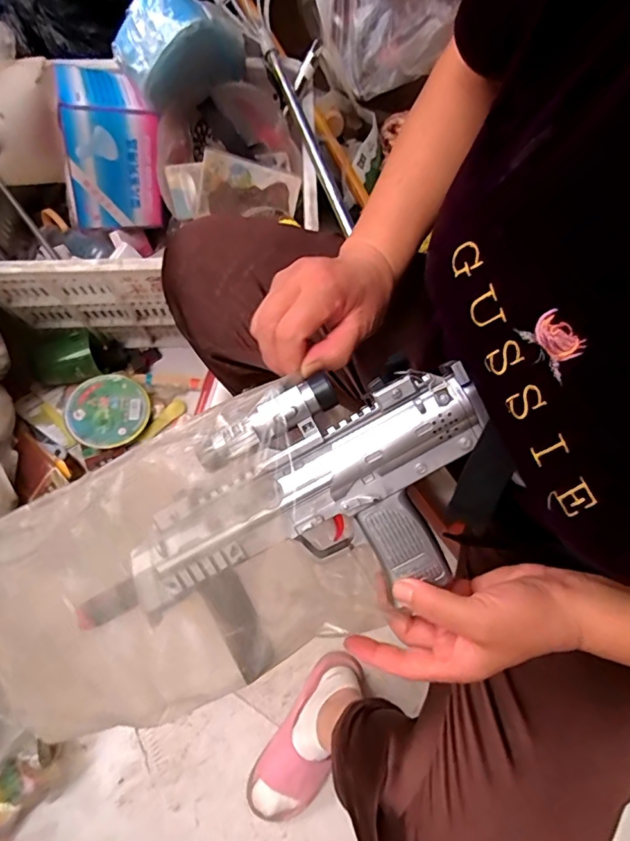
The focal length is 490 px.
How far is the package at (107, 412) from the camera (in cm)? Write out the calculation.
Endpoints: (63, 412), (151, 412)
True span ≈ 15.3 cm
Apparent span = 151 − 63 = 88 px
Depth = focal length × true span / apparent span = 490 × 15.3 / 88 = 85.2 cm
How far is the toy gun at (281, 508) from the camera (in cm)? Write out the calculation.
Endpoints: (78, 618), (451, 570)
True span ≈ 25.8 cm
Apparent span = √((451 − 78)² + (618 − 570)²) = 376 px
Depth = focal length × true span / apparent span = 490 × 25.8 / 376 = 33.6 cm
